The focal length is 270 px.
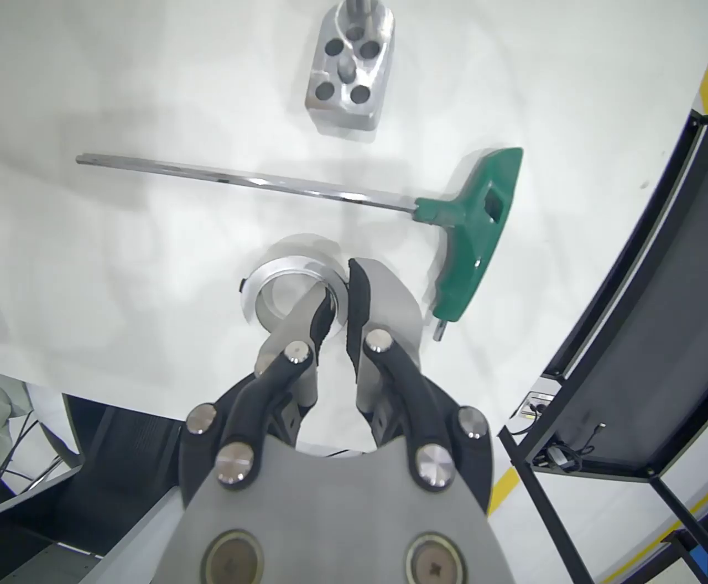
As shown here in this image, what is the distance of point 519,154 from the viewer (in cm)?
9.9

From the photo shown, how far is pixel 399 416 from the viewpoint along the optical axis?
0.071 meters

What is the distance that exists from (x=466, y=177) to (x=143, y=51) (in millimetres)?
141

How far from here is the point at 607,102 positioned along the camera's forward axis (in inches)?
3.86

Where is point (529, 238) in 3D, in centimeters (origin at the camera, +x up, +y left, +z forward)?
(2.0, -8.9, 12.2)

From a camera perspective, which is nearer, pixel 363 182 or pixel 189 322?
pixel 363 182

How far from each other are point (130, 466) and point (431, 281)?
2.121 ft

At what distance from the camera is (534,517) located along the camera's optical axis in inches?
46.02

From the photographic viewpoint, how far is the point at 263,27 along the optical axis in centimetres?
9.2

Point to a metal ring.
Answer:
(276,286)

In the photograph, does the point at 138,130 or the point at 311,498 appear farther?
the point at 138,130

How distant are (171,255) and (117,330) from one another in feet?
0.215

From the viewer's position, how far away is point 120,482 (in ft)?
1.411

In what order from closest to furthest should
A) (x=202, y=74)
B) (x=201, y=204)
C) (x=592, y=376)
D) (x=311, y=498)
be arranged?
(x=311, y=498) → (x=202, y=74) → (x=201, y=204) → (x=592, y=376)

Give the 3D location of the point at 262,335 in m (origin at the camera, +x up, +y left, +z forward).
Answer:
(-0.031, 0.046, 0.144)

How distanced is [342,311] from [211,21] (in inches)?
5.01

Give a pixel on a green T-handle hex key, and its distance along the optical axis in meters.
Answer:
(475, 220), 0.106 meters

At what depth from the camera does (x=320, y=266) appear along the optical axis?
0.122m

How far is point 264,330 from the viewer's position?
0.136 meters
